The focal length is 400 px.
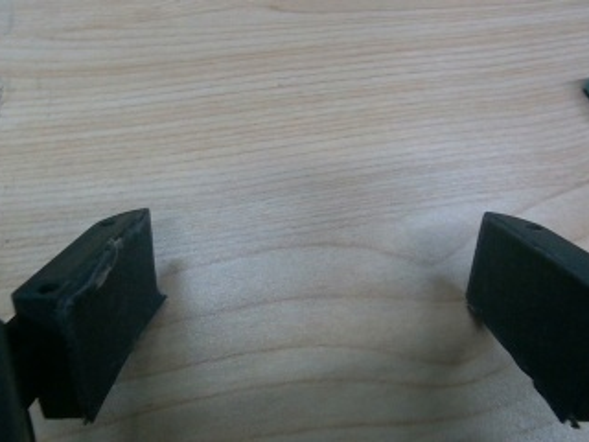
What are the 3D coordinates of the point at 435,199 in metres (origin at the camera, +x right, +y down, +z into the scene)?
(0.040, -0.006, 0.117)

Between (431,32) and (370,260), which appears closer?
(370,260)

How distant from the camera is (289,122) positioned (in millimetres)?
128

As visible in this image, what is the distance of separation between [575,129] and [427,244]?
0.067 metres

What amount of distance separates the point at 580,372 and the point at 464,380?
3.4 centimetres

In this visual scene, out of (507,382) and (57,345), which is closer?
(57,345)

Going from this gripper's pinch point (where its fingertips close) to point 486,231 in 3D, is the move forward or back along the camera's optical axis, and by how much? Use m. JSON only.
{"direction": "back", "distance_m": 0.028}

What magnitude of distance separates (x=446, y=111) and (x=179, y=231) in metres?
0.093

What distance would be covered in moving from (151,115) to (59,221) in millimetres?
44

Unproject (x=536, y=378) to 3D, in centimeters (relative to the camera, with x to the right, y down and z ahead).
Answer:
(4.4, 2.9, 7.4)

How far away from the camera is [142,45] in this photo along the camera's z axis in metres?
0.142

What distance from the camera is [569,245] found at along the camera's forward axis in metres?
0.074

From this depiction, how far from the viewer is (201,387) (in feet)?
0.303

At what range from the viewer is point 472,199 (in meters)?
0.118

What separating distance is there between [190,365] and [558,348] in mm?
75

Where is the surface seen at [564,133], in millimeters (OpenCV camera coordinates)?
(85, -28, 130)

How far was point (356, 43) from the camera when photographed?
14.6 centimetres

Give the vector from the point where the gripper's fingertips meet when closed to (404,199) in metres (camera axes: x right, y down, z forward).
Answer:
(0.027, -0.014, 0.003)

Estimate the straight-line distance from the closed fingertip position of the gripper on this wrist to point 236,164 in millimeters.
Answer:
34

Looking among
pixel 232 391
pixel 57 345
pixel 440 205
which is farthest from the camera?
pixel 440 205

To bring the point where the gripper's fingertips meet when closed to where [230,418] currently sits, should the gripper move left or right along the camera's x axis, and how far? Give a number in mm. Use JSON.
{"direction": "left", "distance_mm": 19}

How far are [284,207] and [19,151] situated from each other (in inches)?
3.35

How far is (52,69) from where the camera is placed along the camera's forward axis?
0.447 feet

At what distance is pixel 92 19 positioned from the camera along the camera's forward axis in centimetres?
14.8

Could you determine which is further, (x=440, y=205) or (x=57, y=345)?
(x=440, y=205)

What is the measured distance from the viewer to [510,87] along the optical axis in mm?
138

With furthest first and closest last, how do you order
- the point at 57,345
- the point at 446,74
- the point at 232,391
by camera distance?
the point at 446,74 → the point at 232,391 → the point at 57,345
